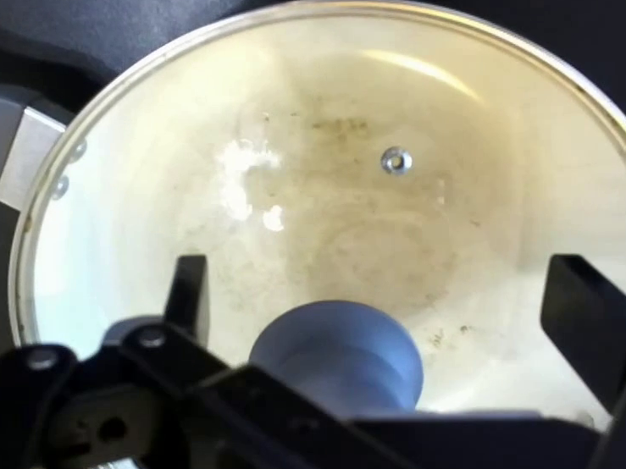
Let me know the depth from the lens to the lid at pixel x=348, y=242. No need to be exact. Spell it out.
thirty-three centimetres

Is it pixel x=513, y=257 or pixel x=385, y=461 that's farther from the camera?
pixel x=513, y=257

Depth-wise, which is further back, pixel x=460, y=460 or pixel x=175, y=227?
pixel x=175, y=227

